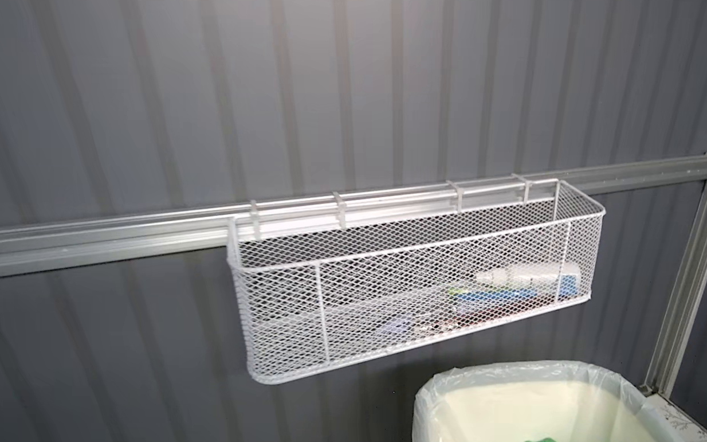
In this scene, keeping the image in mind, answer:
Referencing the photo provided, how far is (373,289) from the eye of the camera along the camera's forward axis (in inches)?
13.62

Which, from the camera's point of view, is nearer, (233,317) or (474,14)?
(474,14)

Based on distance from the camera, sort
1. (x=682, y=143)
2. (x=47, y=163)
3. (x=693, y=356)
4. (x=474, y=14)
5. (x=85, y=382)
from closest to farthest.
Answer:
(x=47, y=163), (x=474, y=14), (x=85, y=382), (x=682, y=143), (x=693, y=356)

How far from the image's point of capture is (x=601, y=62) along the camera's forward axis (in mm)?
468

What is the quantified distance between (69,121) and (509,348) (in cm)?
59.9

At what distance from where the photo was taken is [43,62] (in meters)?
0.361

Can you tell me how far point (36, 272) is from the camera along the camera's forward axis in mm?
404

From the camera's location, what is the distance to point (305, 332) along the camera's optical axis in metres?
0.340

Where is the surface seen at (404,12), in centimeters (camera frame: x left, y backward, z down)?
(-5.5, -40.1, -19.4)

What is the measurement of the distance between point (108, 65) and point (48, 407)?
0.327 metres

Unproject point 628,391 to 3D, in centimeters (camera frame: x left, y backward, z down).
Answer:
(-28.9, -35.0, 16.7)

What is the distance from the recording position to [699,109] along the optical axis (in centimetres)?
53.4

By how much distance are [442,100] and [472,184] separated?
4.00 inches

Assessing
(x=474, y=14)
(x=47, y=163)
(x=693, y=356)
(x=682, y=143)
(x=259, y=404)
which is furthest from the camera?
(x=693, y=356)

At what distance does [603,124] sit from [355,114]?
13.90 inches

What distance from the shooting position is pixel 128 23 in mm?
363

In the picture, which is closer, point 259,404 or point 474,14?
point 474,14

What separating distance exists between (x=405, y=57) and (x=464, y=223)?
190 mm

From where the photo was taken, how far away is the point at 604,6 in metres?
0.444

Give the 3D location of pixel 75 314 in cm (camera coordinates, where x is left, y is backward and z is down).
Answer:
(26.3, -42.3, 8.7)

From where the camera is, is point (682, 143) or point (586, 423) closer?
point (586, 423)

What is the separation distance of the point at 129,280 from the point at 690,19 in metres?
0.753

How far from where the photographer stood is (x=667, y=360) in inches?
27.22
